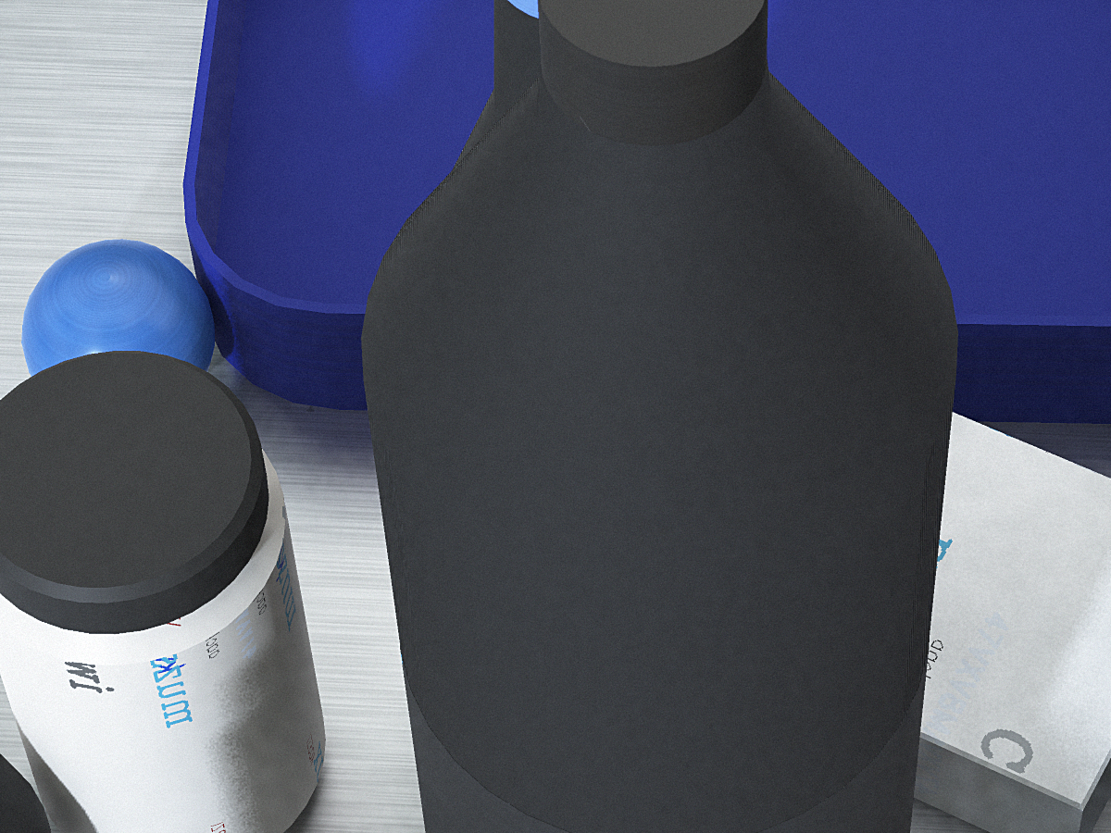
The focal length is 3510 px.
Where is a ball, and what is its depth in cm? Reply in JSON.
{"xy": [117, 306], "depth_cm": 76.4}
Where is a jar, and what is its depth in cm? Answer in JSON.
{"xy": [152, 603], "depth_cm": 64.3}
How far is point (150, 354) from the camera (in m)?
0.670
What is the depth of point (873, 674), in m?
0.540
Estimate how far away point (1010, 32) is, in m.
0.849
